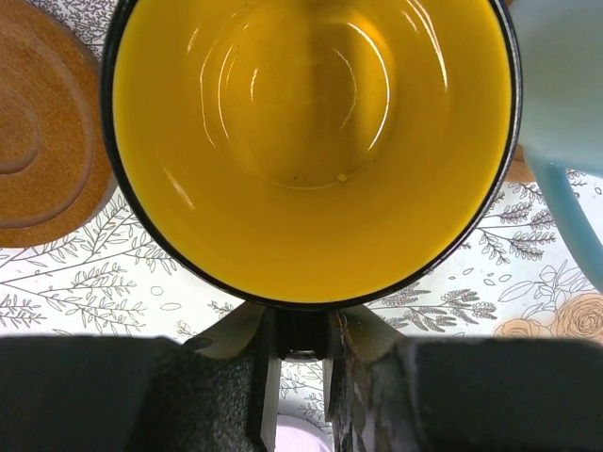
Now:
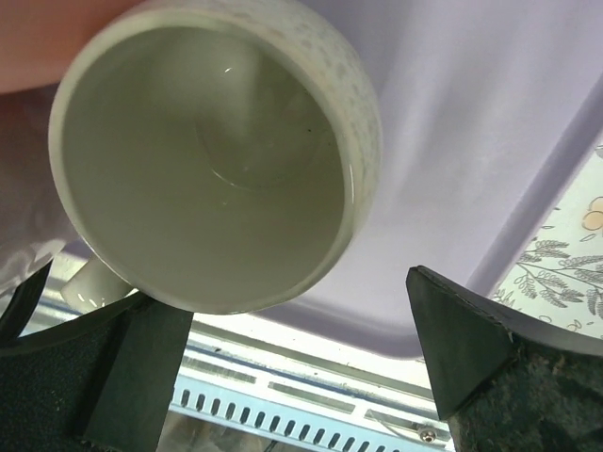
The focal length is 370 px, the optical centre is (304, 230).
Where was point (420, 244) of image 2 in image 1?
out of view
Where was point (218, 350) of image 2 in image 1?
out of view
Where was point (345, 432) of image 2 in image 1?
out of view
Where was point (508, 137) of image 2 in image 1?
out of view
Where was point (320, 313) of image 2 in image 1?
out of view
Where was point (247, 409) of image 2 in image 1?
out of view
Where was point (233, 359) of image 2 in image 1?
out of view
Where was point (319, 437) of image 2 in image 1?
out of view
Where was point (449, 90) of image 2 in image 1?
out of view
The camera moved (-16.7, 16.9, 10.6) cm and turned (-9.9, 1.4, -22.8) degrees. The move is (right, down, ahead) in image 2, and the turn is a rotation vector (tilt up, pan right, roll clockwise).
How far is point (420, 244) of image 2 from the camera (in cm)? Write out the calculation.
Match in image 1: out of view, so can't triangulate
Depth by eye ~ 18.7 cm
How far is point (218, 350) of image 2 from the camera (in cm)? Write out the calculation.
Match in image 1: out of view, so can't triangulate
Depth by eye ~ 23.5 cm
